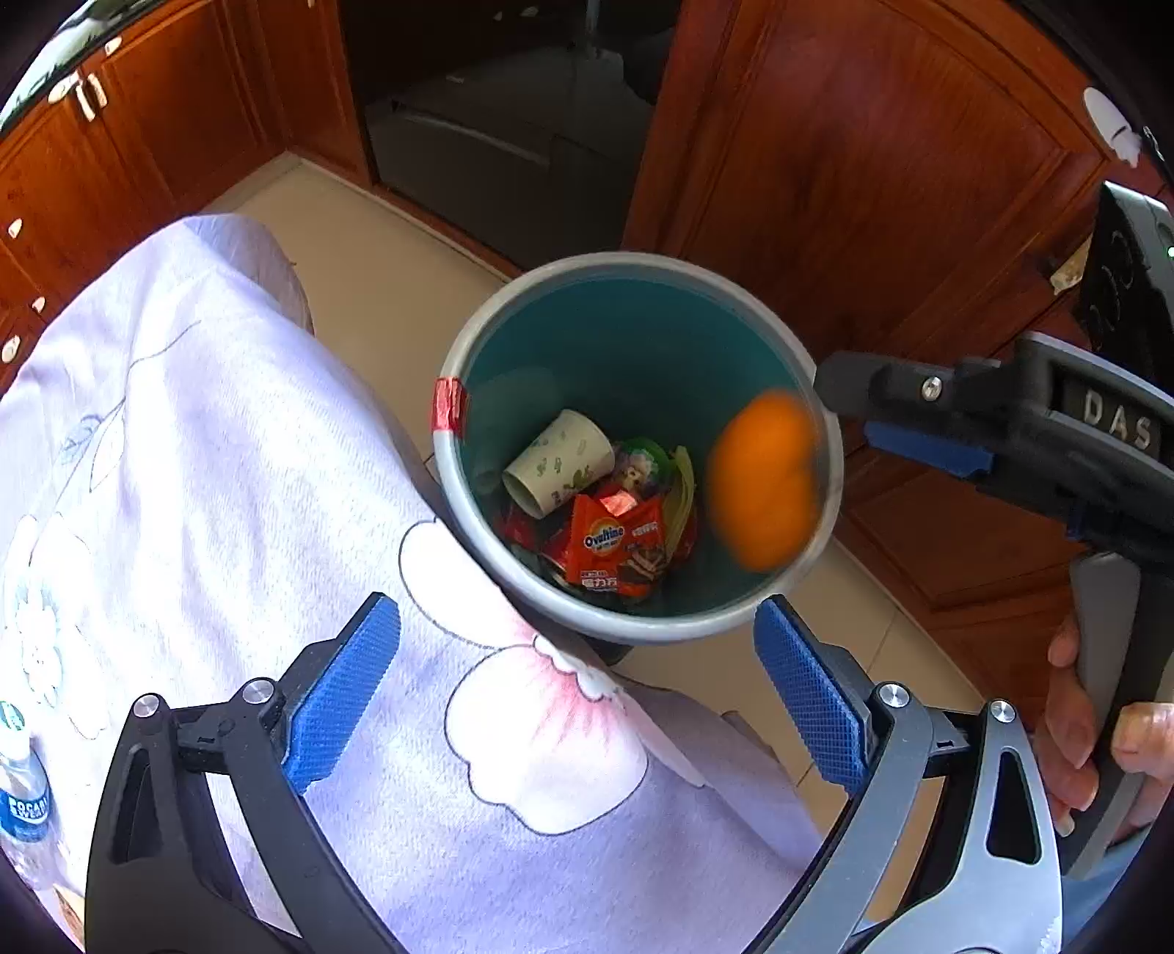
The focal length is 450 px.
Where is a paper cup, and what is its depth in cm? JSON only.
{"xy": [560, 463], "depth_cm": 37.6}
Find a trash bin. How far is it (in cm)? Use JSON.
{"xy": [636, 367], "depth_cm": 35.6}
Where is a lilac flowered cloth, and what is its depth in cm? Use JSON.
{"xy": [221, 478], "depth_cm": 13.9}
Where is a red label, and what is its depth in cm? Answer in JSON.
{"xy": [450, 408], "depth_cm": 22.0}
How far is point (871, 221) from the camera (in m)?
0.262
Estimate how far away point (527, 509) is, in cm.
38.0
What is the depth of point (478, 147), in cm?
49.3
